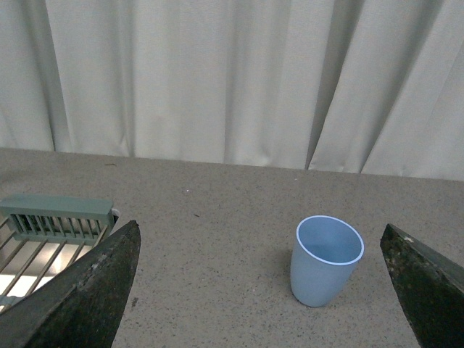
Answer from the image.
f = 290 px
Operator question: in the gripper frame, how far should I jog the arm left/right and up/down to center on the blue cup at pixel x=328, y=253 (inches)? The in-plane displacement from the gripper axis to the blue cup at pixel x=328, y=253 amounts to 4.7 inches to the right and 8.4 inches down.
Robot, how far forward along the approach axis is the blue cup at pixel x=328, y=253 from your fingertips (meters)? The approach depth from the fingertips to the blue cup at pixel x=328, y=253 is about 0.205 meters.
